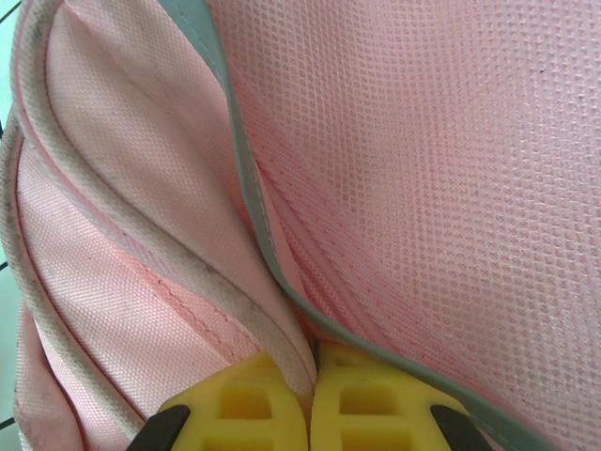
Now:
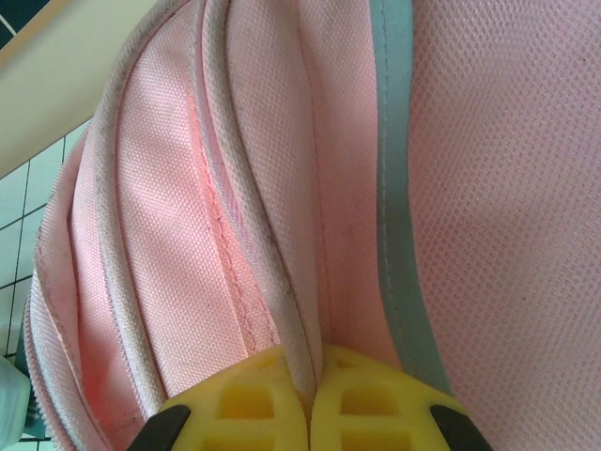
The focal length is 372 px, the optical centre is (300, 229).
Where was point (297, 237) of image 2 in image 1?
moved
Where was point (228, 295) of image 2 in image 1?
moved
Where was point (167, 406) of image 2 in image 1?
on the gripper
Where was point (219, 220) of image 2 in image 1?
moved
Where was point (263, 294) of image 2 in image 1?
moved
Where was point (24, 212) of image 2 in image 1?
out of view
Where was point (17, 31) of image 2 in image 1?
out of view
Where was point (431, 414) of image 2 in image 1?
on the gripper
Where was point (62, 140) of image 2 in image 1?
out of view
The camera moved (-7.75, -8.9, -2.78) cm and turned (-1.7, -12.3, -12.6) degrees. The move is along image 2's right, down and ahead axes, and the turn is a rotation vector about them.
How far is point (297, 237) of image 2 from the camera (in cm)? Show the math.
In image 1: it moved, so can't triangulate
Depth ≈ 7.9 cm
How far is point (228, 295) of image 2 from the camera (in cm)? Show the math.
In image 1: it moved, so can't triangulate
Depth ≈ 9.3 cm
